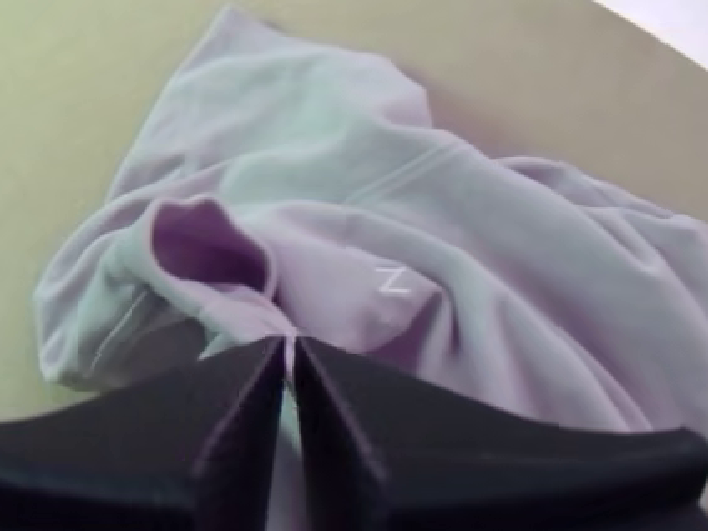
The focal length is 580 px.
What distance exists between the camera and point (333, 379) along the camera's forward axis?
7.7 centimetres

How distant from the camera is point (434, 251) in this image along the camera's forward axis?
0.164 metres

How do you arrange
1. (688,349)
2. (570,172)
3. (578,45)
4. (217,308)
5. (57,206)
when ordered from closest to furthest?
(217,308) < (688,349) < (570,172) < (57,206) < (578,45)

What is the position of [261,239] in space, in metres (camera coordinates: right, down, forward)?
(-0.024, -0.007, 0.150)

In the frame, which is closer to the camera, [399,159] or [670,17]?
[399,159]

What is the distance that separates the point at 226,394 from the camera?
0.070m

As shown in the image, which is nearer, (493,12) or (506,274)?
(506,274)

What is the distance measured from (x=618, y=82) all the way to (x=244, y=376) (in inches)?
10.41

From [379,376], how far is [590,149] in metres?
0.210

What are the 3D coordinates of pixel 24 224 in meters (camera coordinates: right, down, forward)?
(-0.157, -0.017, 0.242)

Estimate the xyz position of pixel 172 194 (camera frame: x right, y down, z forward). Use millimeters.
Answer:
(-75, -29, 230)

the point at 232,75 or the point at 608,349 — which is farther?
the point at 232,75

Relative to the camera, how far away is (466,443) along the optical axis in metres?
0.055

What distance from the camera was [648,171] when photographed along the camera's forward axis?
0.791 ft

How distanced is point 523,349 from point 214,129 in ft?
0.541

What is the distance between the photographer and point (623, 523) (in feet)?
0.139

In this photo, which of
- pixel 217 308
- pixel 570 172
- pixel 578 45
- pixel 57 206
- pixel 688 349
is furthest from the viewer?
pixel 578 45

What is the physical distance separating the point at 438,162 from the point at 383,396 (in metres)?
0.134

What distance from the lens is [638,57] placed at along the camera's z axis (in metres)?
0.272

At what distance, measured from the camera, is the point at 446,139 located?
192mm

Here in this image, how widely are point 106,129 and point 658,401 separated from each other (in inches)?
10.86

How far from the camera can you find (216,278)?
14.3 centimetres

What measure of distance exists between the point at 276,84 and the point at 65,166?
0.373 ft
